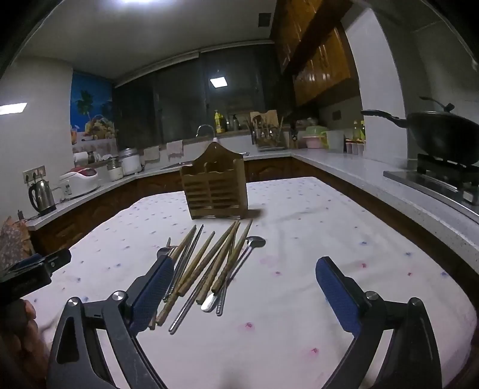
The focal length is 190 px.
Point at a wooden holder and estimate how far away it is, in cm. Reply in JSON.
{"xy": [215, 181], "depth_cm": 41.4}
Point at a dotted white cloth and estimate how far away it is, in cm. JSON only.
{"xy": [278, 335], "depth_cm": 14.3}
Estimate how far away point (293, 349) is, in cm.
12.5
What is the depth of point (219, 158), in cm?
45.5
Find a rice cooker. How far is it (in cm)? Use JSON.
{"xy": [85, 179], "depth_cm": 94.5}
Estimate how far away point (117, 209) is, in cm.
124.0
